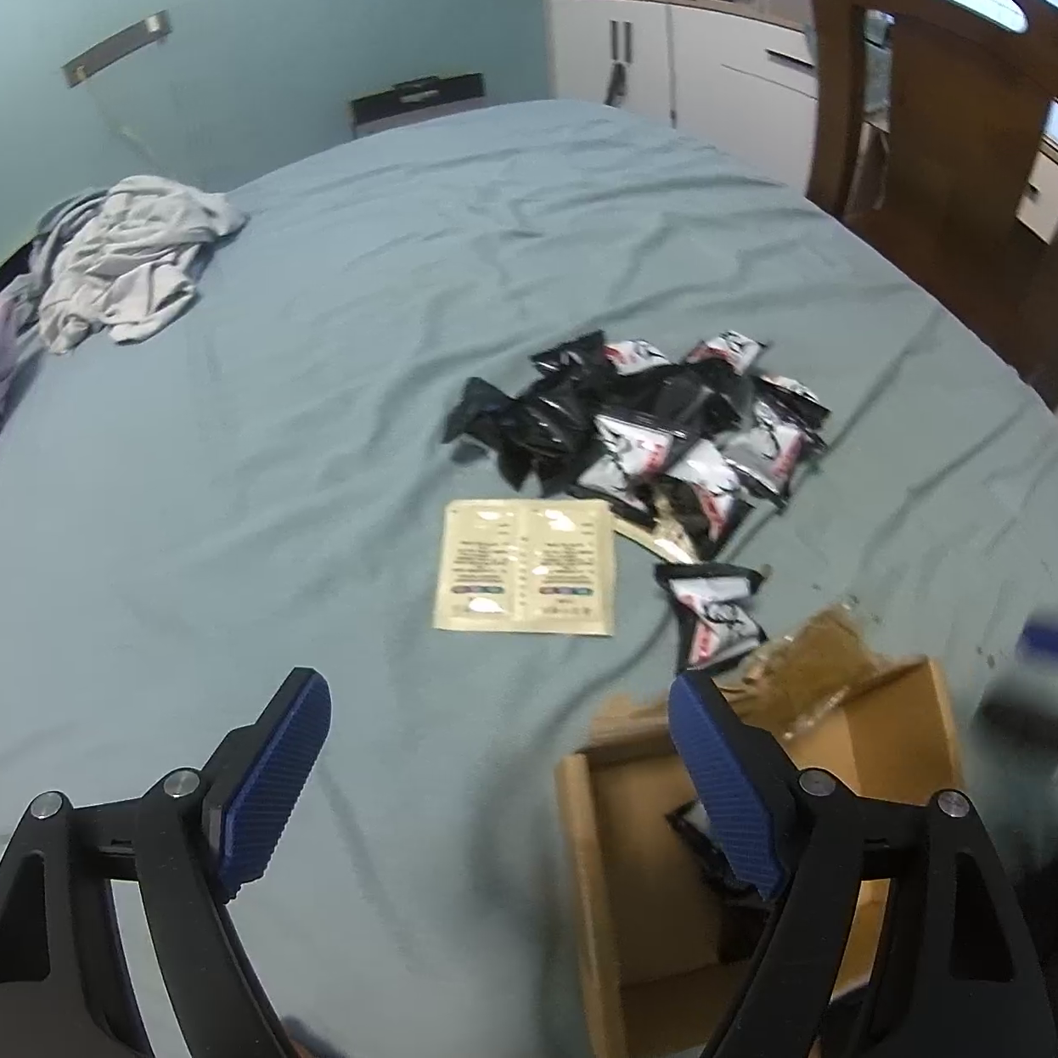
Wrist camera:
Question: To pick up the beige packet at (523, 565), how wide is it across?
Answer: About 9.3 cm across.

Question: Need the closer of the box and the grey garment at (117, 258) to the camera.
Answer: The box, by the look of it.

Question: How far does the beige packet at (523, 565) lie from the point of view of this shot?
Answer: Its depth is about 27.8 cm.

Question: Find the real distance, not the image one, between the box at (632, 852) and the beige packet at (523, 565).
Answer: They're about 15.8 cm apart.

